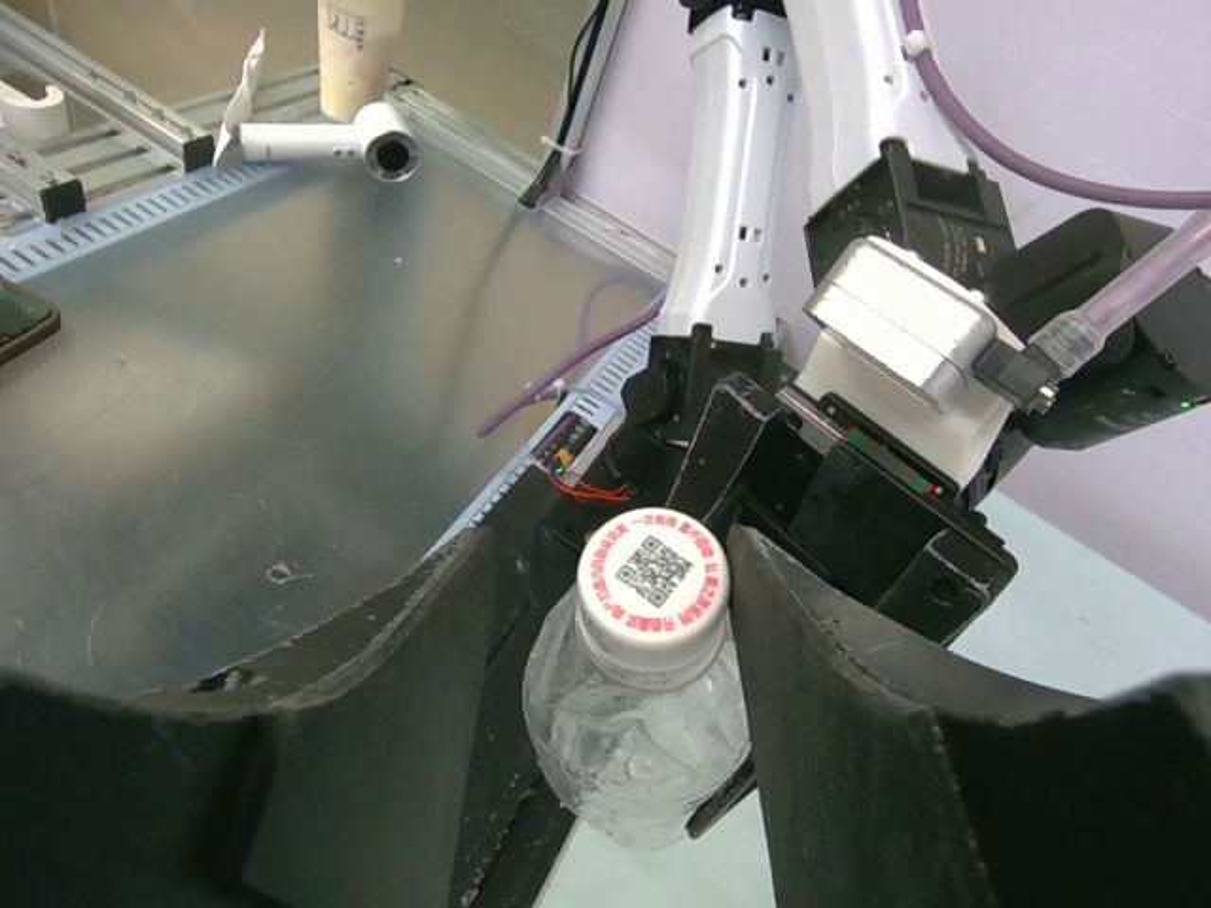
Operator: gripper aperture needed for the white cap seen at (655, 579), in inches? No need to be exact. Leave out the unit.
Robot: 1
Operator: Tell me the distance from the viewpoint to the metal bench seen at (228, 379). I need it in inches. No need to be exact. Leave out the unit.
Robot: 20
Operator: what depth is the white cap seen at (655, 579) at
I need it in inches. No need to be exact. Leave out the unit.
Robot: 5
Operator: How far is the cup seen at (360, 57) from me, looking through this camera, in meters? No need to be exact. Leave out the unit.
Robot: 0.69
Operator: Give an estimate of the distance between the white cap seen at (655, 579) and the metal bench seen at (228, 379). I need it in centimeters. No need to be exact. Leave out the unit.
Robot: 46
